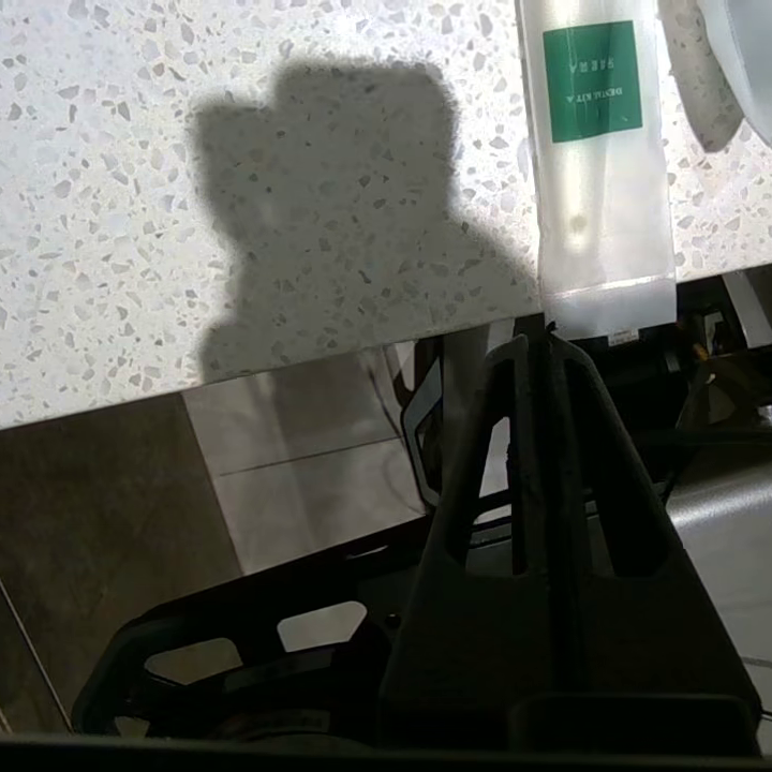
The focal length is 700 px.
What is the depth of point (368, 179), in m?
0.20
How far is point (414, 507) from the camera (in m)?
1.19
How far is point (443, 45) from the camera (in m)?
0.19
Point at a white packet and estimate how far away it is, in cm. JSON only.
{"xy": [589, 41], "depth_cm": 18.5}
